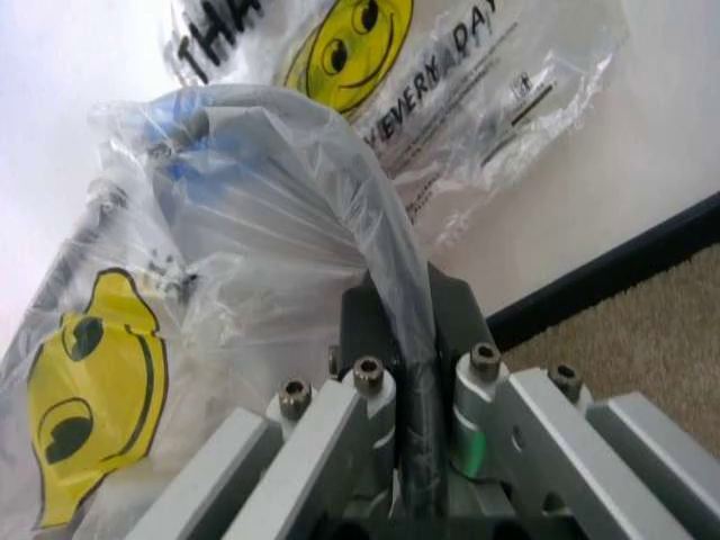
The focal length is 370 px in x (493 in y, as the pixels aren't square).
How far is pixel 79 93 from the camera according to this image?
36.8cm

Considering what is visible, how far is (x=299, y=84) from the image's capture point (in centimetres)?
30.8

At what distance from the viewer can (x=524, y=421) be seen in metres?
0.07

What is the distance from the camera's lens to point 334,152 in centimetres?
11.8

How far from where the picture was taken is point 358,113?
0.32m

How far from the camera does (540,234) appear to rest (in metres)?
0.38

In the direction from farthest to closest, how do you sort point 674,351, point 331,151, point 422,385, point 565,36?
1. point 674,351
2. point 565,36
3. point 331,151
4. point 422,385

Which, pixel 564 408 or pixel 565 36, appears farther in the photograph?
pixel 565 36

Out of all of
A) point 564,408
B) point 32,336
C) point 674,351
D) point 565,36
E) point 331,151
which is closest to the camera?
point 564,408

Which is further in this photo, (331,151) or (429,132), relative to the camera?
(429,132)

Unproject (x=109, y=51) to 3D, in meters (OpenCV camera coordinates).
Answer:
(-0.235, -0.159, 0.344)

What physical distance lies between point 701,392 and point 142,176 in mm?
464

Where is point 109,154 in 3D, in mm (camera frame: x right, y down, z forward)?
(-115, -42, 168)

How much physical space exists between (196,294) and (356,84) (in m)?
0.21

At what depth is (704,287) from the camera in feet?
1.21

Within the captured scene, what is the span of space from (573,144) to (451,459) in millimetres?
321

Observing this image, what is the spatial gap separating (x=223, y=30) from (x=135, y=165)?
159mm

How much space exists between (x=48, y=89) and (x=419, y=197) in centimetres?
38.4

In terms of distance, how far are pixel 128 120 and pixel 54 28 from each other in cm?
27.8

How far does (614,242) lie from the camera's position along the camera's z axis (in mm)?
384

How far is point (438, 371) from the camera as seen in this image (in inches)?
3.88

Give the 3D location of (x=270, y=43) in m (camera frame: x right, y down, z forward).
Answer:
(-0.070, -0.141, 0.296)

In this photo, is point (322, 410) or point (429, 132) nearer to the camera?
point (322, 410)
